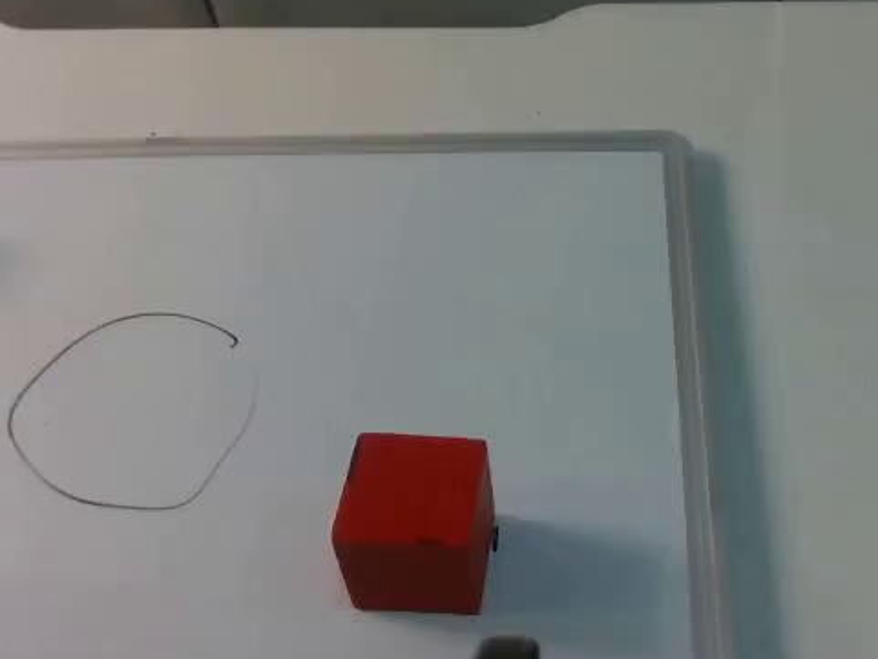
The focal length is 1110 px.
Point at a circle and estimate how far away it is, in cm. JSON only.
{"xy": [128, 413], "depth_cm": 49.5}
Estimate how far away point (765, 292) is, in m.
0.548
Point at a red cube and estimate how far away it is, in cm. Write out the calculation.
Pixel: (417, 523)
Endpoints: (410, 610), (419, 435)
Size in the image = sqrt((419 - 410)^2 + (610 - 435)^2) = 175 px
Actual size: about 6.7 cm
Depth = focal length * actual size / size in the image = 1110 * 6.7 / 175 = 42.5 cm
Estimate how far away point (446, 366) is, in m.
0.512
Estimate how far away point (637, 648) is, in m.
0.417
